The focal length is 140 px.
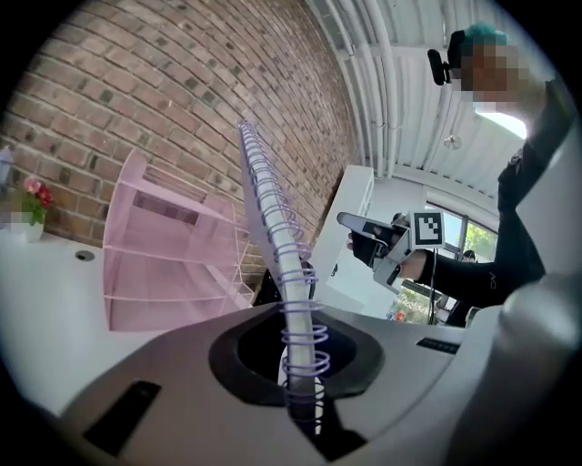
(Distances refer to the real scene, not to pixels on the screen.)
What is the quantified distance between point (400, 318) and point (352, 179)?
2319mm

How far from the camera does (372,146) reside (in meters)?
1.499

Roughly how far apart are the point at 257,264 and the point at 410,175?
2.708 m

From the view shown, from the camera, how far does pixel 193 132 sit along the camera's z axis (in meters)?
0.328

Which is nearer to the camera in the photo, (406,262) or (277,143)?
(406,262)

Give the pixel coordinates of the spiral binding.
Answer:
(273, 209)

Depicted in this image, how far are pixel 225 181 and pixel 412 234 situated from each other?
1.917 ft

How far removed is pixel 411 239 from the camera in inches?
6.81

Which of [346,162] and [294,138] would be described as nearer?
[294,138]

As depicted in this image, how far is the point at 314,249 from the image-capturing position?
1.225 m

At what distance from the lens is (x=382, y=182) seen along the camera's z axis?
205.9 cm

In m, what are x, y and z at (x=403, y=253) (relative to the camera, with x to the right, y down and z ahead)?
(0.182, 0.032, 0.183)

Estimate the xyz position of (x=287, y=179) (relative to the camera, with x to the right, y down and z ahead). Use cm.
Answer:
(-1.4, -31.4, 76.1)

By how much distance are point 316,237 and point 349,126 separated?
4.062ft

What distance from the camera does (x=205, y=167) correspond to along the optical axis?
1.352ft

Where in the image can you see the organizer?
[155,264]

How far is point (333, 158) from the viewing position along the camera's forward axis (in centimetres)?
110.1

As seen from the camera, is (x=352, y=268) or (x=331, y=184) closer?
(x=331, y=184)

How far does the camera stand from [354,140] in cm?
137.4
